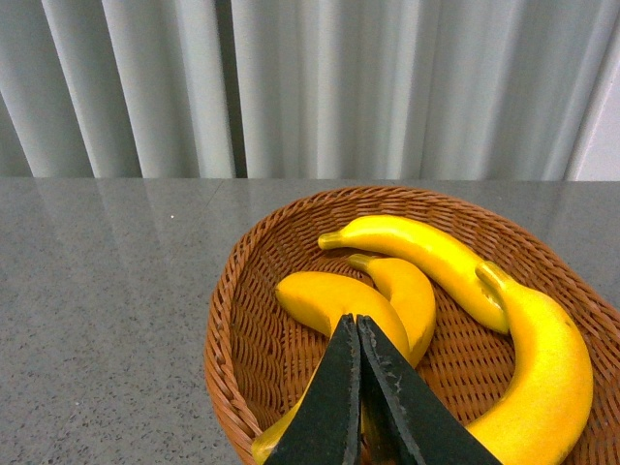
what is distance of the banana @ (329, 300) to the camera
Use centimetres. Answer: I'd say 25.6cm.
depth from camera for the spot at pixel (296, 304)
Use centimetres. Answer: 28.8cm or so.
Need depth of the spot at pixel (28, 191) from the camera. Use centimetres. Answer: The spot at pixel (28, 191) sits about 58.3cm away.
